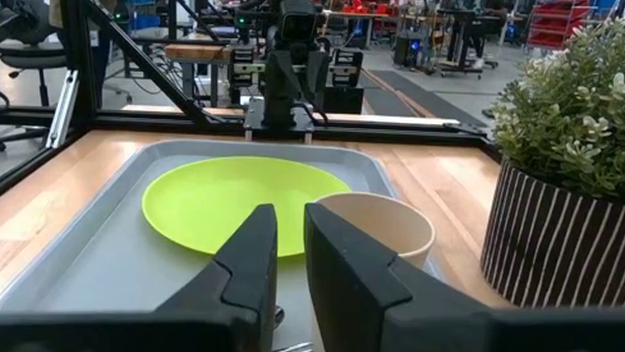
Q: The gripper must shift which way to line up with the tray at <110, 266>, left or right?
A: Left
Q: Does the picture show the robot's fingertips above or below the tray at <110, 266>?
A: Above
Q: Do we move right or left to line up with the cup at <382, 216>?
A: Right
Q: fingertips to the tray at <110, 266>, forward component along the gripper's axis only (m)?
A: 0.222 m
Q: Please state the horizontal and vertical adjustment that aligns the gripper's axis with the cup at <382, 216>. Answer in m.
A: Right: 0.075 m / down: 0.083 m
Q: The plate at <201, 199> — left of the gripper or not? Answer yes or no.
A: Yes
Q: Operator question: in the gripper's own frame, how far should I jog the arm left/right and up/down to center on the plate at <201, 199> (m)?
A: Left: 0.079 m / down: 0.175 m
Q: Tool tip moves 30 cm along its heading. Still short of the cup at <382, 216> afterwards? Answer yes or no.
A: No
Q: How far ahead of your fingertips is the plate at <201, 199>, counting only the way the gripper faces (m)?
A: 0.364 m
